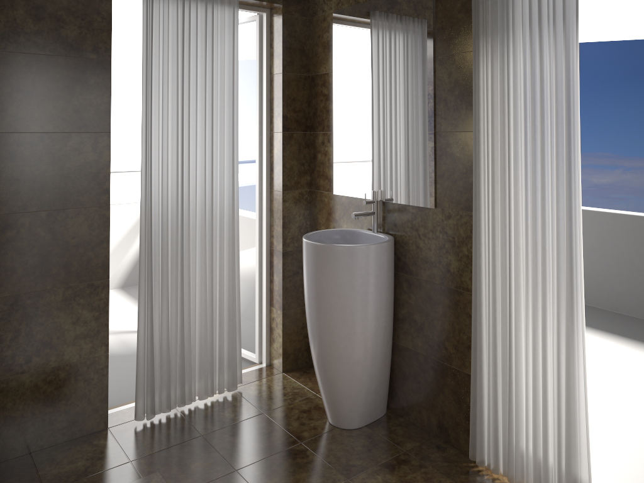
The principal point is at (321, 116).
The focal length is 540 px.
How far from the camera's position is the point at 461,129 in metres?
2.46

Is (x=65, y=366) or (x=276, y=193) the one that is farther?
(x=276, y=193)

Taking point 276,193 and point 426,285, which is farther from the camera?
point 276,193

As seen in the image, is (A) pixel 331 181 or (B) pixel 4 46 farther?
(A) pixel 331 181

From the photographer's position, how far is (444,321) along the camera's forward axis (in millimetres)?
2518

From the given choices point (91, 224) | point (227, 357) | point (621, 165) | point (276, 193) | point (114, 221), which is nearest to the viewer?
point (91, 224)

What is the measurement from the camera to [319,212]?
130 inches

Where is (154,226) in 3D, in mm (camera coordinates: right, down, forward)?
(-849, 555, 2753)

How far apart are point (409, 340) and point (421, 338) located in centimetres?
8

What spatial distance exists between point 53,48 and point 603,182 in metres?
15.4

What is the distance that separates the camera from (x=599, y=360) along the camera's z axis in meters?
3.46

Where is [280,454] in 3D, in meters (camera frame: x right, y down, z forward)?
(-0.19, 1.50, 2.41)

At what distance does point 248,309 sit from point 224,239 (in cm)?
71

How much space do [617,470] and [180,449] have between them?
1.91 m

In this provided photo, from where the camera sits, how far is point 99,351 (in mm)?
2605

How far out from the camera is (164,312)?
2.74 m

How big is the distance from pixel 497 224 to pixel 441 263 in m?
0.40

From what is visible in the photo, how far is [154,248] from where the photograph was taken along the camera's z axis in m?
2.75

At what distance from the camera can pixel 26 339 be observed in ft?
7.95

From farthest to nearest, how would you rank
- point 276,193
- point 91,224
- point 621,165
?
point 621,165 > point 276,193 > point 91,224

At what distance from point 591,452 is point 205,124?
7.90ft

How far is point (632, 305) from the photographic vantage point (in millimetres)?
4287

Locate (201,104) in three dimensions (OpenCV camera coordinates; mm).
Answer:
(-646, -67, 2915)
